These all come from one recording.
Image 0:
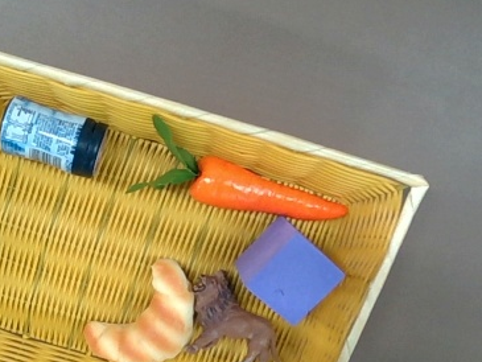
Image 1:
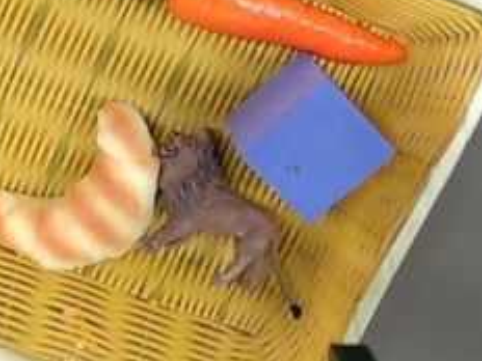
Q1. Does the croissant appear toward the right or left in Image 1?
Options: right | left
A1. left

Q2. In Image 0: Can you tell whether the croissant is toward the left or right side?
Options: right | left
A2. left

